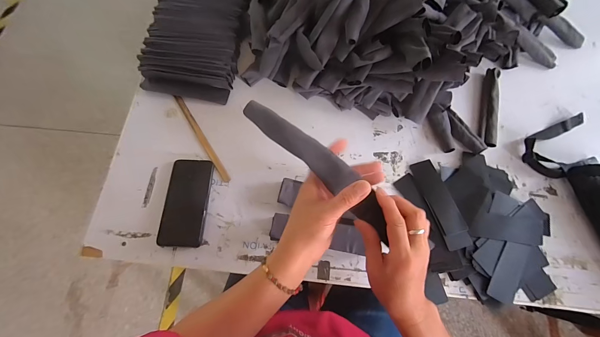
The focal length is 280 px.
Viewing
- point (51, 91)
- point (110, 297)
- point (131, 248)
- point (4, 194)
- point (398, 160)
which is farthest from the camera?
point (51, 91)

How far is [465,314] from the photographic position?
1180mm

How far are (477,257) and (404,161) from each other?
0.705ft

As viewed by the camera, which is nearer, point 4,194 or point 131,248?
point 131,248

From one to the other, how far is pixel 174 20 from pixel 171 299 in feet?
3.55

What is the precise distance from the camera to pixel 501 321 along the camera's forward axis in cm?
118.1

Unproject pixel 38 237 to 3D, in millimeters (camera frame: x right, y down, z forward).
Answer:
(-1243, 327, 1342)

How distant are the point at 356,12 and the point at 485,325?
133.3 cm

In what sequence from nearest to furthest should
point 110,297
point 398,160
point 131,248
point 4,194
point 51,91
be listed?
1. point 131,248
2. point 398,160
3. point 110,297
4. point 4,194
5. point 51,91

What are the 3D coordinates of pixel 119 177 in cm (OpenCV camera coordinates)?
(-35.0, 1.7, 54.9)

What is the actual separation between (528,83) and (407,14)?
40.6cm

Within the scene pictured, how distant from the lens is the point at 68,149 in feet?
5.19

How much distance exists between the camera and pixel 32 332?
3.839 feet

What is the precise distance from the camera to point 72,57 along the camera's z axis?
1.78 m

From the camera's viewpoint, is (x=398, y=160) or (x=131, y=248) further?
(x=398, y=160)

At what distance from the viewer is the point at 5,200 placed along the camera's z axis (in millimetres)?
1358

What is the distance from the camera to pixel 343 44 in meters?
0.54

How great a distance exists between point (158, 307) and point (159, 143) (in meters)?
0.95

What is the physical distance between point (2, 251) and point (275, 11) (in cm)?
158.8

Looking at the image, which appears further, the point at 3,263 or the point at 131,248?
the point at 3,263

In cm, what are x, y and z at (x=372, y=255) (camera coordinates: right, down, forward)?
(8.7, 10.5, 33.9)

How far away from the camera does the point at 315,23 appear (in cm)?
54.8

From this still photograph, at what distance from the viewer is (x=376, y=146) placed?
1.935 feet
